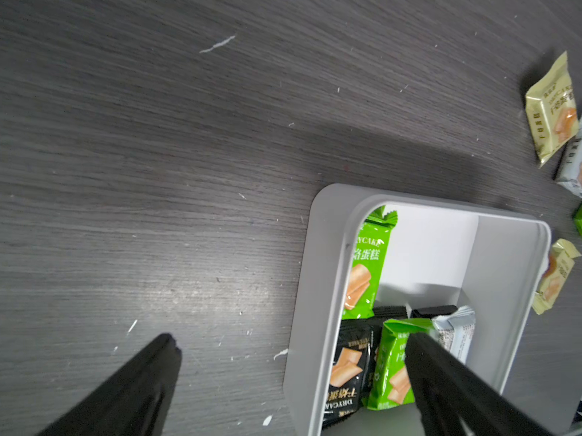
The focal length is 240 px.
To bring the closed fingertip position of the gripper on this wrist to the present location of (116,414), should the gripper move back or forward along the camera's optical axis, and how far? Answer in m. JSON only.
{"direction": "back", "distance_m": 0.025}

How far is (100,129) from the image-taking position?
12.9 cm

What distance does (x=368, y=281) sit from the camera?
0.17m

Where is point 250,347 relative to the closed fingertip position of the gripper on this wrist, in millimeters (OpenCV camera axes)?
(-29, 46, 94)

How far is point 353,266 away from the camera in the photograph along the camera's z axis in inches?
6.53

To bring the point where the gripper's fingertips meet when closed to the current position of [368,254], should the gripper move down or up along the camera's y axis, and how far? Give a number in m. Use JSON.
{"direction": "up", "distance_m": 0.025}

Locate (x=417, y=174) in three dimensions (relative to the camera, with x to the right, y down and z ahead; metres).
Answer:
(0.110, -0.035, 0.215)

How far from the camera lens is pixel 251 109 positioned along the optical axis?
0.506 feet

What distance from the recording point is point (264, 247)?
0.18 metres

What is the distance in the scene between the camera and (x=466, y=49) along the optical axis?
0.675 feet

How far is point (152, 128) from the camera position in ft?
0.45

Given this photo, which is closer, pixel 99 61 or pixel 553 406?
pixel 99 61

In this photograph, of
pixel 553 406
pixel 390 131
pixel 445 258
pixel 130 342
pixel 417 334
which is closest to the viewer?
pixel 417 334

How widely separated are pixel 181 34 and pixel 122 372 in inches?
6.04

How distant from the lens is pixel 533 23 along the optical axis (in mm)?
227

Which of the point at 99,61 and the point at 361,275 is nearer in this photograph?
the point at 99,61

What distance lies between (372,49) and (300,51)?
0.185 feet

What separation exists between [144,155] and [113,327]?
103mm

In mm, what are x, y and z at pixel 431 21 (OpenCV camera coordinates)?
(108, -142, 189)

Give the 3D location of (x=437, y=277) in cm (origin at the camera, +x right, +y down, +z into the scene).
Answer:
(14.2, 5.4, 24.4)

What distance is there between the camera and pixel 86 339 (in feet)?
0.48

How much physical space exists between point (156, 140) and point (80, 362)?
138 millimetres

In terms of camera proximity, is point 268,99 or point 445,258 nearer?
point 268,99

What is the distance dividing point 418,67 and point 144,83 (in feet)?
0.64

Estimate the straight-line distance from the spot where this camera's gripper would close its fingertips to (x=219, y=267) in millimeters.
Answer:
88

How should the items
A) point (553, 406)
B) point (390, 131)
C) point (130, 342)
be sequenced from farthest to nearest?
point (553, 406), point (390, 131), point (130, 342)
